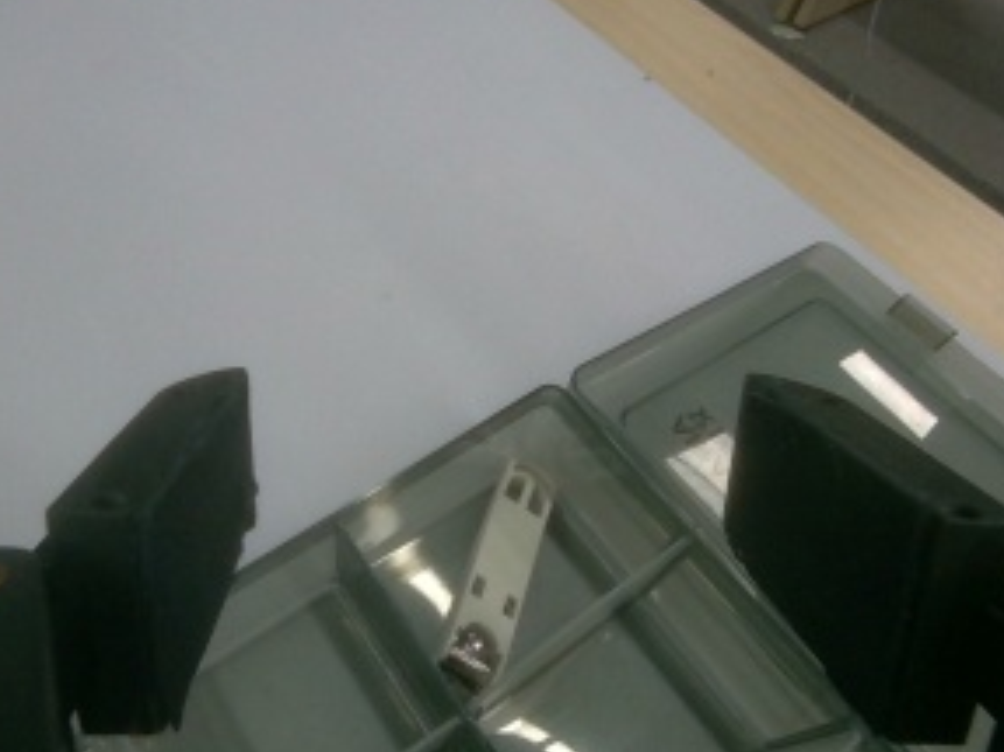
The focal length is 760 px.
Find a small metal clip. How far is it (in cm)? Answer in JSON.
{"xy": [495, 564], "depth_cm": 17.9}
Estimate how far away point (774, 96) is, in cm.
36.1
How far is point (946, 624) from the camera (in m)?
0.07
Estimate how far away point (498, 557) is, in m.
0.18
